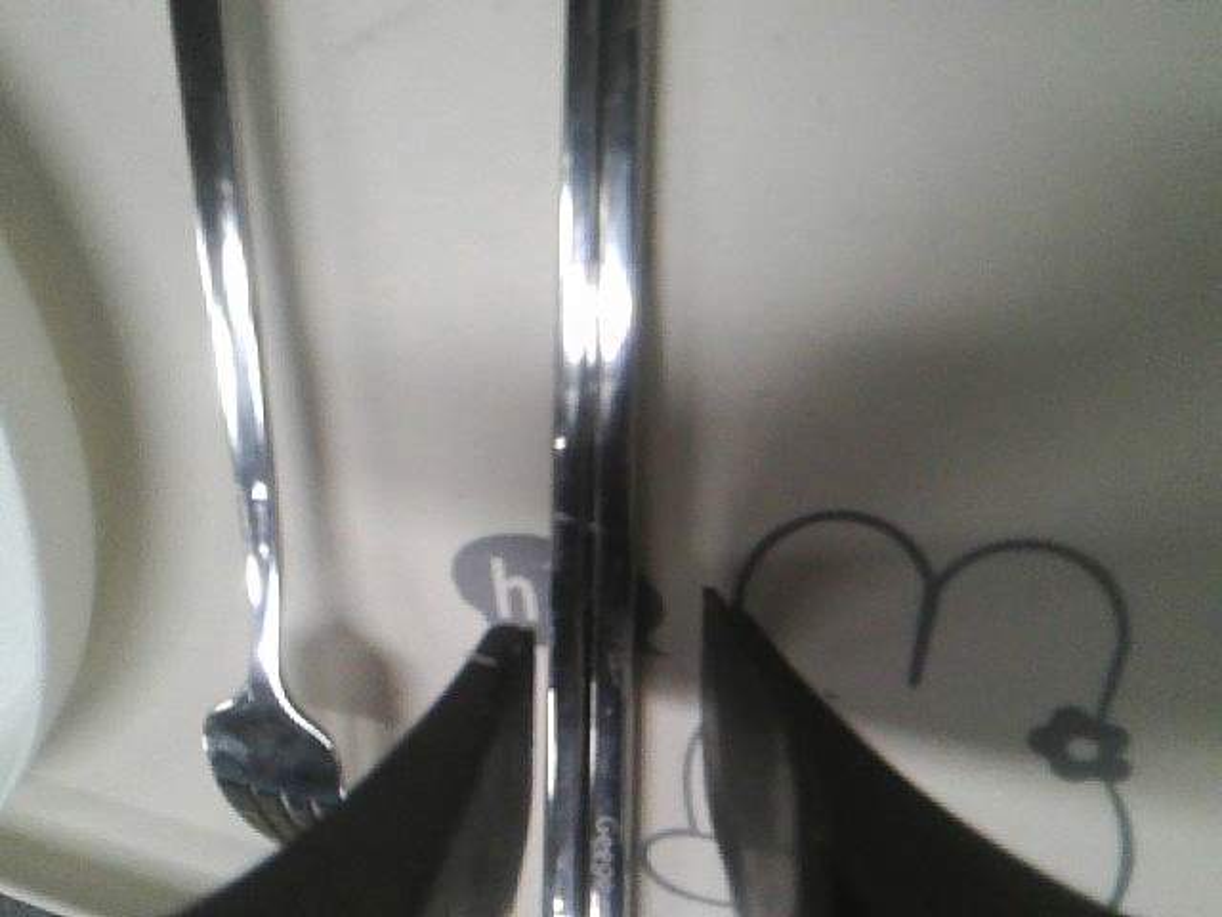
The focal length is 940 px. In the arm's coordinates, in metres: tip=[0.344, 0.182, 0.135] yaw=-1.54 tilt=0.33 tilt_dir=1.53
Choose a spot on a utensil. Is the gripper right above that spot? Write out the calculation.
Utensil: pixel (592, 744)
Where the gripper would land: (668, 621)
Gap right in the image ≈ -0.011 m
Gap up in the image ≈ -0.022 m
Image right, in the arm's axes = (cos(yaw), sin(yaw)) = (cos(-1.54), sin(-1.54)) = (0.031, -1.000)
Image up, in the arm's axes = (-sin(yaw), cos(yaw)) = (1.000, 0.031)
Move = gap right × image right + gap up × image up = -0.011 × (0.031, -1.000) + (-0.022) × (1.000, 0.031) = (-0.022, 0.010) m
Goal = tip + move = (0.344, 0.182) + (-0.022, 0.010) = (0.322, 0.192) m
Distance to move = √((-0.022)² + 0.010²) = 0.024 m
Lined up (within 0.02 m)? 0.024 ≥ 0.02, so no
